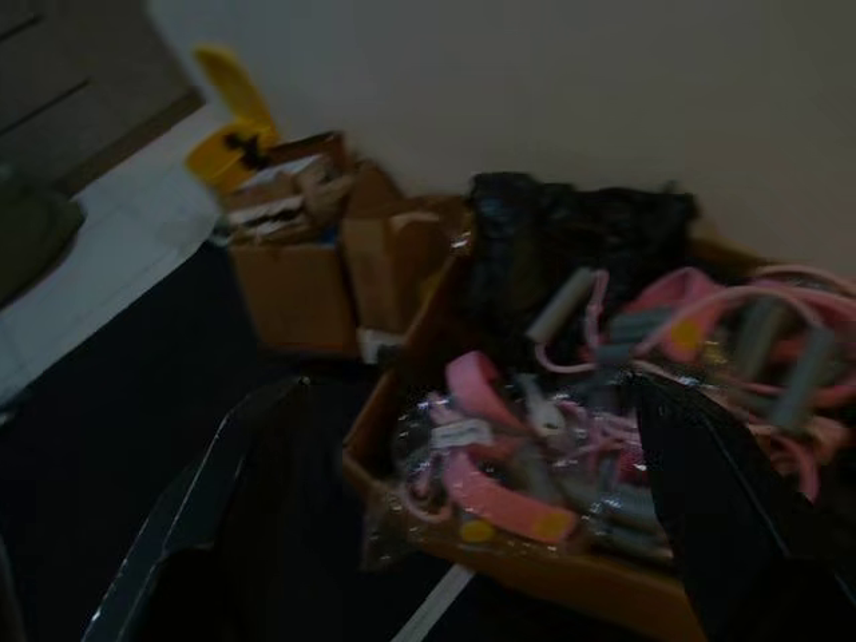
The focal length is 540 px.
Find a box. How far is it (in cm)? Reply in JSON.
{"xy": [396, 240], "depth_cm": 90.2}
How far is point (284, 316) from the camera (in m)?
1.078
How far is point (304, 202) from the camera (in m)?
0.960
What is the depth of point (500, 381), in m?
0.654
